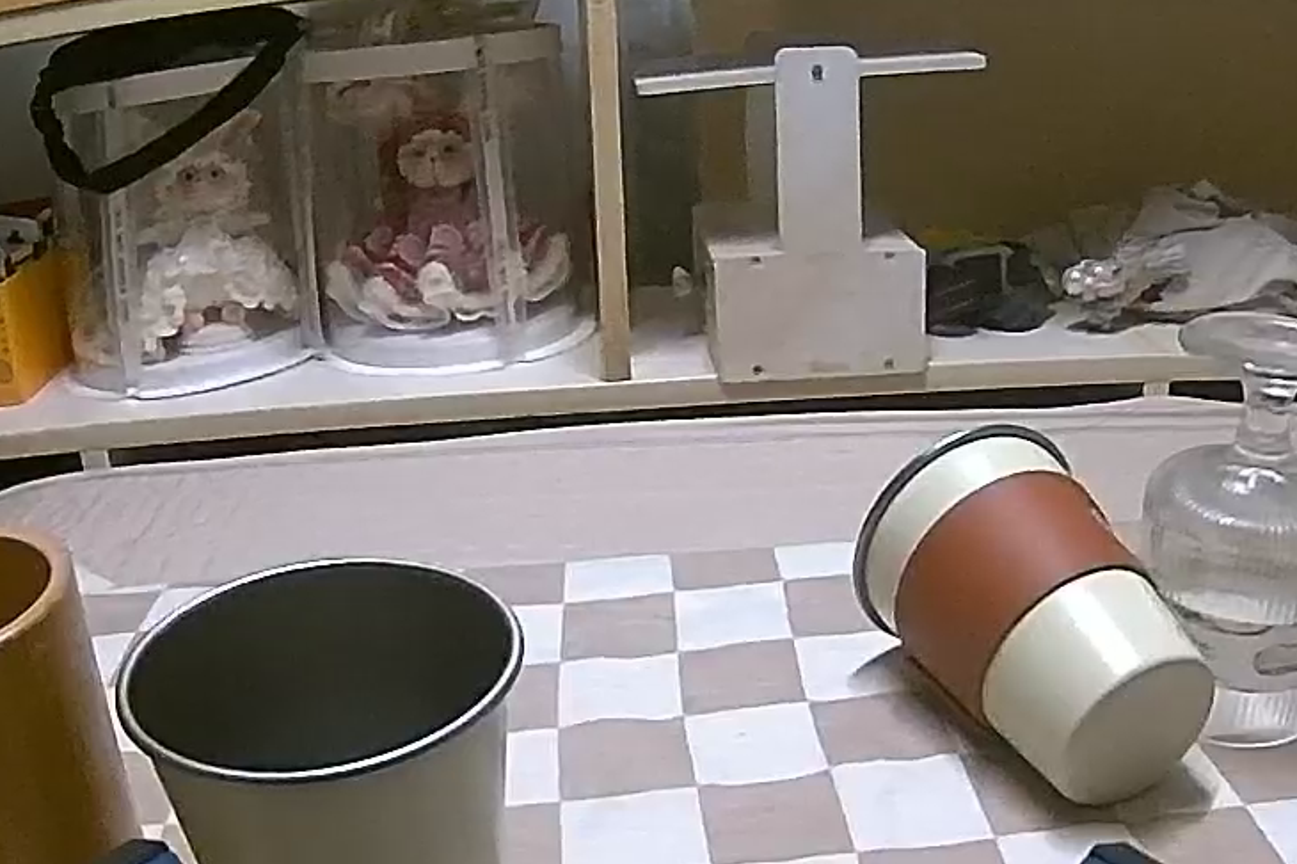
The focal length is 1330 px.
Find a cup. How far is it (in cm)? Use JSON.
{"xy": [322, 710], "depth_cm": 30.2}
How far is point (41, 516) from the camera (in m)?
0.729
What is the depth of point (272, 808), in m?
0.234
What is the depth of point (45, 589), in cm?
28.1
